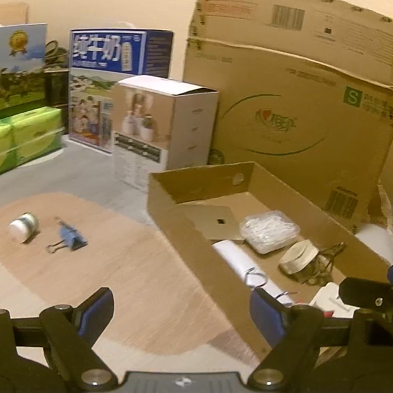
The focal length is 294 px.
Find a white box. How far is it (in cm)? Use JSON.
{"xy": [165, 128], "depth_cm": 42.6}
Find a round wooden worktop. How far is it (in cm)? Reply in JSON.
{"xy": [120, 271], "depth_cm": 35.0}
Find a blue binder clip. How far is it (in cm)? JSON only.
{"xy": [69, 241], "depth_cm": 36.7}
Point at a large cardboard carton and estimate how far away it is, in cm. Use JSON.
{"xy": [301, 118], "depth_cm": 44.0}
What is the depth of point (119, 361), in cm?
25.2
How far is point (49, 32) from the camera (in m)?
1.320
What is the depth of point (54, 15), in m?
1.256
